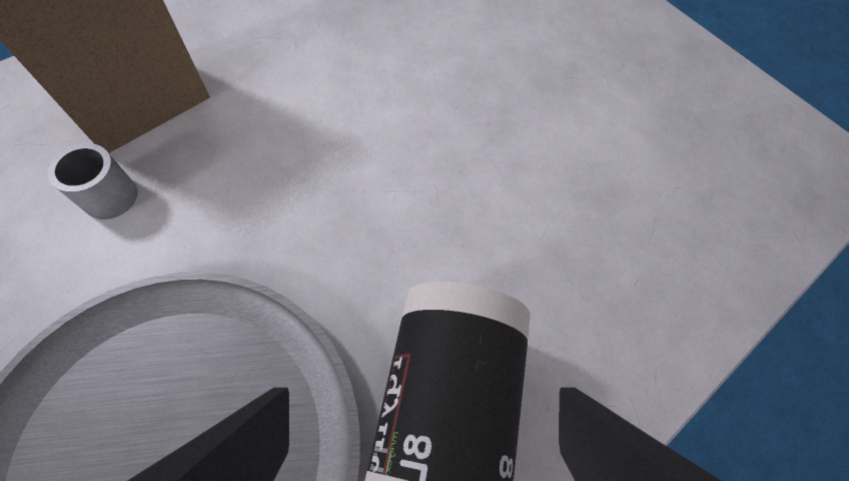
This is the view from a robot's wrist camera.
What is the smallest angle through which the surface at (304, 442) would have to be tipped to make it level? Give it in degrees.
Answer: 0
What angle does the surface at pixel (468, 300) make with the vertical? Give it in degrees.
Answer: 84
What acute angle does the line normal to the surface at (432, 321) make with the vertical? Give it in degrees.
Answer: 33
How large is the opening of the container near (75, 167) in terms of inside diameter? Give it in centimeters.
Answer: 2.7
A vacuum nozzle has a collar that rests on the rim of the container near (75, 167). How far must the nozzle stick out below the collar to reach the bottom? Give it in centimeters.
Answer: 3.1
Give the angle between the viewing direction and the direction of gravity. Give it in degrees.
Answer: 26
